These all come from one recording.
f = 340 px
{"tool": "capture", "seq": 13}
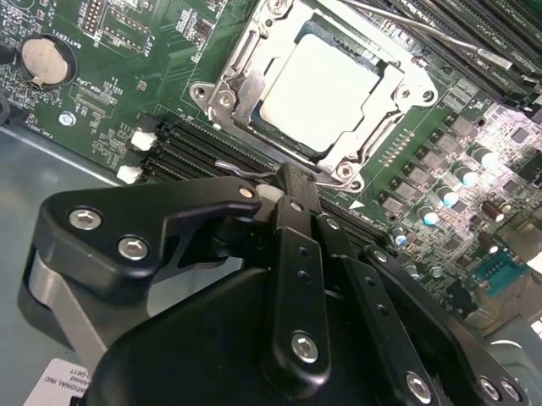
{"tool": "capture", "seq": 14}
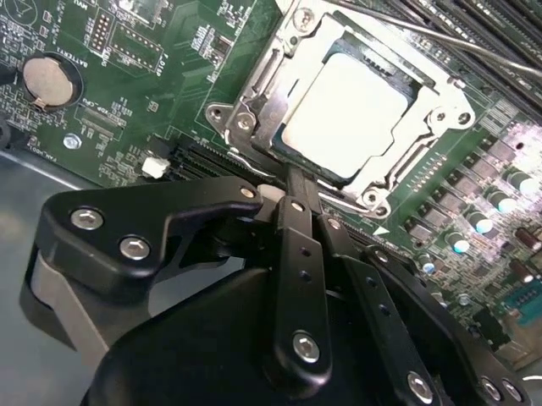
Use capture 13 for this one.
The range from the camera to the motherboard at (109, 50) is 155 millimetres.
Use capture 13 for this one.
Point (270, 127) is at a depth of 165 millimetres.
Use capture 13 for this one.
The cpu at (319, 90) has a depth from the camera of 154 millimetres.
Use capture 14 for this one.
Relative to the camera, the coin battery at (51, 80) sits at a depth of 139 millimetres.
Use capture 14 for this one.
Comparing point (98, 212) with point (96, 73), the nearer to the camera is point (98, 212).
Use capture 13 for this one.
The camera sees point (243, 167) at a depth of 180 millimetres.
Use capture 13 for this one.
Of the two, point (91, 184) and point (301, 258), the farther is point (91, 184).
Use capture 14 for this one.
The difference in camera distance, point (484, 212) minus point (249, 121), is 27 millimetres.
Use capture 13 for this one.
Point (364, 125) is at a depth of 163 millimetres.
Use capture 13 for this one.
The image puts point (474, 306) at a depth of 199 millimetres.
